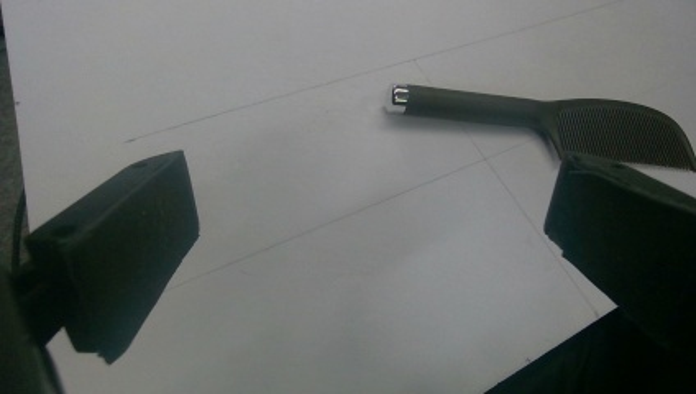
If the column index for the comb at (609, 128) were accidentally copied from the handle at (425, 102), would it be too small or too large, with columns numbered left to right? too small
Does nudging the comb at (609, 128) on its right side, as the camera sees it, move it closer or farther, relative to the handle at (425, 102)? closer
